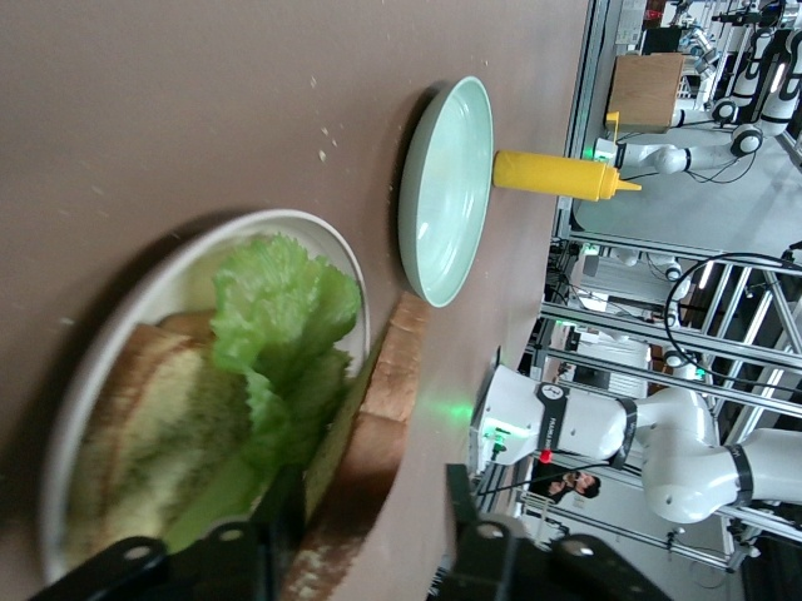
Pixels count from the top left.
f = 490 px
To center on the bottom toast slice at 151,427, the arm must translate left.
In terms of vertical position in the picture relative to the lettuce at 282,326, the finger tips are further down.
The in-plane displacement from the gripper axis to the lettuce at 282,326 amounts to 4.1 centimeters to the left and 5.0 centimeters up.
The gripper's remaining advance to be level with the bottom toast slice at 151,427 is 1.1 centimeters.
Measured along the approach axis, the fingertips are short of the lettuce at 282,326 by 4.2 centimeters.
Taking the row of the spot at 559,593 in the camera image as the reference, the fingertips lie above it.
